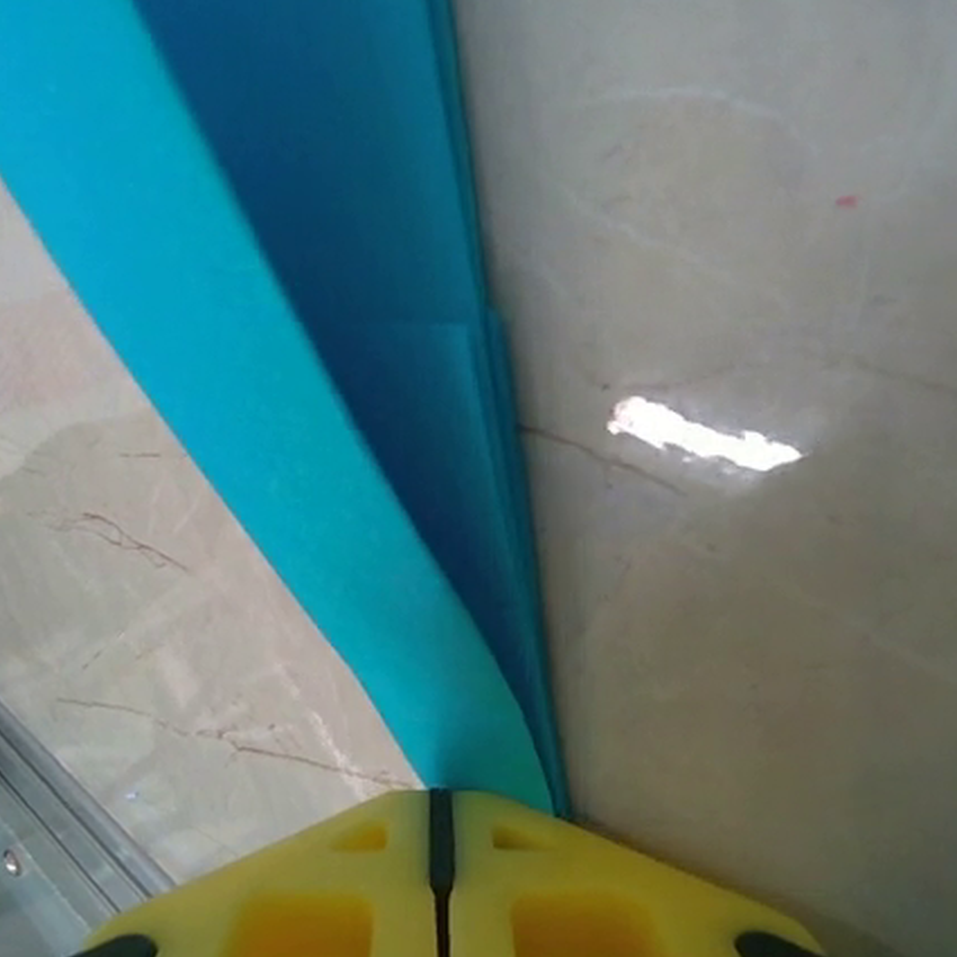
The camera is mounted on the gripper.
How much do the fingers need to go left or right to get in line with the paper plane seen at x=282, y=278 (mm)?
left 14 millimetres
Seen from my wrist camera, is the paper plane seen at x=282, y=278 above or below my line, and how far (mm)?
up 56 millimetres
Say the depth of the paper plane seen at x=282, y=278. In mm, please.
77 millimetres
